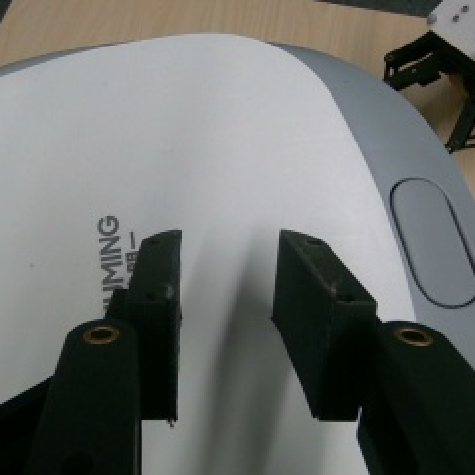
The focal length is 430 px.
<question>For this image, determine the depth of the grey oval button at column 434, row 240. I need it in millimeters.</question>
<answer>130 millimeters</answer>
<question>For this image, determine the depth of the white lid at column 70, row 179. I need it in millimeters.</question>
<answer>141 millimeters</answer>
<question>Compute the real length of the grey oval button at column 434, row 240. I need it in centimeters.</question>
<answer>4.1 centimeters</answer>
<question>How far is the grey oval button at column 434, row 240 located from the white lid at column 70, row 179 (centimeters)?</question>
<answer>11.6 centimeters</answer>
